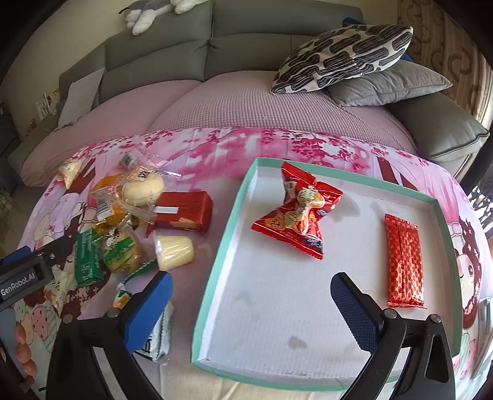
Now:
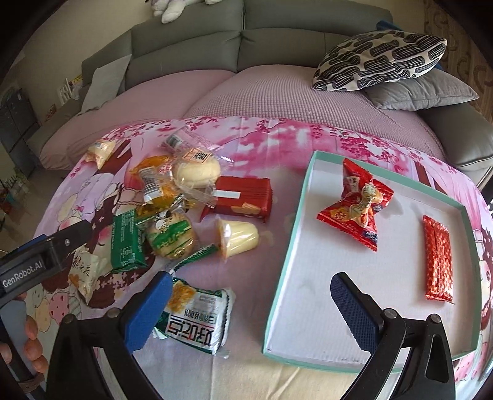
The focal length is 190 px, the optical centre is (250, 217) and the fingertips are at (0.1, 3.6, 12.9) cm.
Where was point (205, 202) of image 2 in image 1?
[146, 219]
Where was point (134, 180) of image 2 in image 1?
[94, 200]
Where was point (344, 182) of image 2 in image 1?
[284, 187]
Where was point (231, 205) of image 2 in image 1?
[170, 220]
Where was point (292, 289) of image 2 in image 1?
[227, 301]
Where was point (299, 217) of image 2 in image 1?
[233, 228]
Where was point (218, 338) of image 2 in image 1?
[156, 346]
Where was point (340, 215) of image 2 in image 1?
[276, 224]
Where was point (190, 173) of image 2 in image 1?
[132, 192]
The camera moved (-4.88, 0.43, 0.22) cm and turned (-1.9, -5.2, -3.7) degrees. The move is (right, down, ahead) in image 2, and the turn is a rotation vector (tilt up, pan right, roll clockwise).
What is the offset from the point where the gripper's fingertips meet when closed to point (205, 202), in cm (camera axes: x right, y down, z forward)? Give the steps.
Match in image 1: (146, 219)
Lens distortion: too large to triangulate
Estimated depth: about 18.6 cm
Right of the camera = (x - centre x) * depth / focal length = (205 - 250) * 18.6 / 190 = -4.4 cm
Down from the camera = (y - centre y) * depth / focal length = (202 - 217) * 18.6 / 190 = -1.5 cm
Offset = (right, down, depth) - fingertips = (-4.4, -1.5, 18.6) - (0.1, 3.6, 12.9) = (-4.5, -5.1, 5.7) cm
Between the fingers? no
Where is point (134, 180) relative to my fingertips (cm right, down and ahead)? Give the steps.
Match in image 1: (94, 200)
Lens distortion: too large to triangulate
Estimated depth: about 25.8 cm
Right of the camera: about -18.4 cm
Down from the camera: about -5.8 cm
Offset = (right, down, depth) - fingertips = (-18.4, -5.8, 25.8) - (0.1, 3.6, 12.9) = (-18.5, -9.4, 12.9) cm
Between the fingers? no
